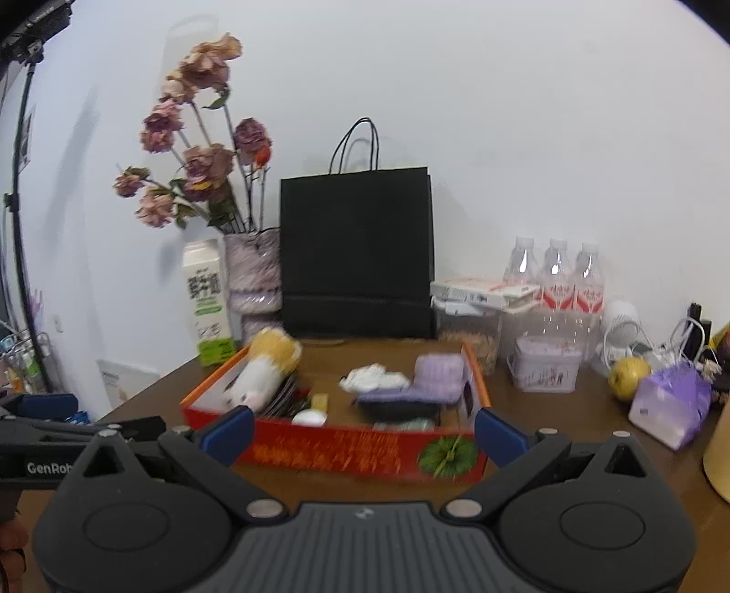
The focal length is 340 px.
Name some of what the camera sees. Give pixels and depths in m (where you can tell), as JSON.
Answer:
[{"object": "small tin", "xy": [545, 367], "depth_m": 0.455}, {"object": "purple packet", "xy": [670, 405]}, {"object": "yellow-green apple", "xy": [630, 376], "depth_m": 0.378}]

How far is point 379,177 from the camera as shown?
1.536ft

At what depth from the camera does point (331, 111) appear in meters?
0.551

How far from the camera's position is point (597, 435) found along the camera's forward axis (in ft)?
1.136

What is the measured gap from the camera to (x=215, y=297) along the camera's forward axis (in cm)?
57.4

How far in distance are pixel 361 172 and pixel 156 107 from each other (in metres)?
0.353

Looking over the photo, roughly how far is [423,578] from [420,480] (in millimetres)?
298

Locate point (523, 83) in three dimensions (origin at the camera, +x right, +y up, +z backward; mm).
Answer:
(280, 437, -438)

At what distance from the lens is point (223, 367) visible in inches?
16.59

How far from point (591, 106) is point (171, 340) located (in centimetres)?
114.0

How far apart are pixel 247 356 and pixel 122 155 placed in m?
0.810

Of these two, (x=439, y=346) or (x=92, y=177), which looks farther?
(x=92, y=177)

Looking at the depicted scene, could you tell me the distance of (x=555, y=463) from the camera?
0.072m

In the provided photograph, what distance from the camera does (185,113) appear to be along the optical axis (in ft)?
2.039

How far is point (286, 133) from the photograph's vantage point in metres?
0.586

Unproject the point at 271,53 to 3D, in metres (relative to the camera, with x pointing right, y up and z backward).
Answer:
(-0.204, 0.594, -0.530)

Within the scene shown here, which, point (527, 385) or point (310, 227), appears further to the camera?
point (310, 227)

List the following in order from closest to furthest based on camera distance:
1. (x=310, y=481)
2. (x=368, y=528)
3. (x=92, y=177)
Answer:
(x=368, y=528)
(x=310, y=481)
(x=92, y=177)
